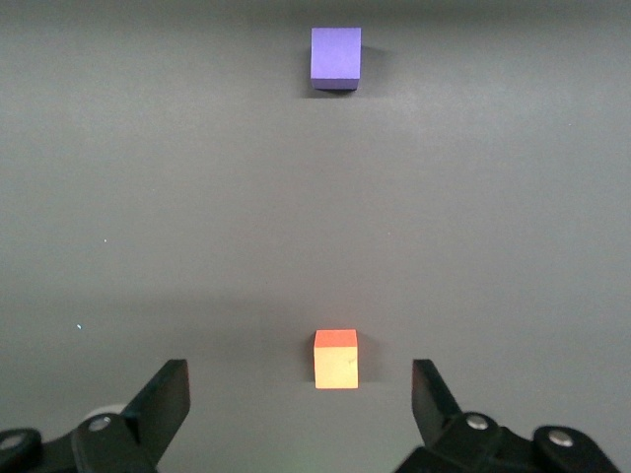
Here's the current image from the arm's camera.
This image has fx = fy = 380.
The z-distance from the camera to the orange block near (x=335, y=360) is 20.8 inches.
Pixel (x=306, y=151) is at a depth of 21.3 inches.
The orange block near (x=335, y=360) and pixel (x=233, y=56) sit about 17.5 inches from each other.
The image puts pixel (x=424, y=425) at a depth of 5.0 inches.
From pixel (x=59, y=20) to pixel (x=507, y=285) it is 29.2 inches.
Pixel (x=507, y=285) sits 21.9 inches from the camera.
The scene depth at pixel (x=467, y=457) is 3.6 inches.
